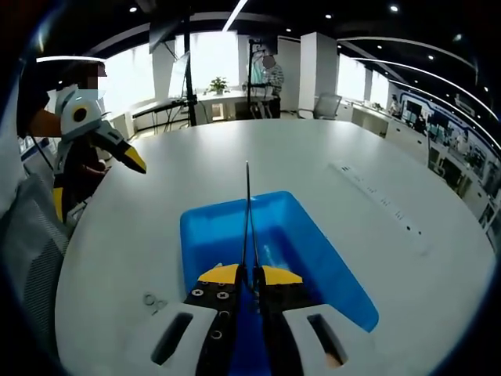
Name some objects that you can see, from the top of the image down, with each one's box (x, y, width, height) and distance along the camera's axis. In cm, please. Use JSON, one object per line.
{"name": "green potted plant", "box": [208, 77, 21, 18], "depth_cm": 253.7}
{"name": "gray mesh chair", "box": [297, 93, 44, 27], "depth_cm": 204.6}
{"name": "white power strip", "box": [329, 162, 99, 87], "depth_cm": 27.2}
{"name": "blue plastic tray", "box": [180, 192, 199, 183], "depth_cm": 18.8}
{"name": "metal ring", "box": [143, 293, 13, 13], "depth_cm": 12.2}

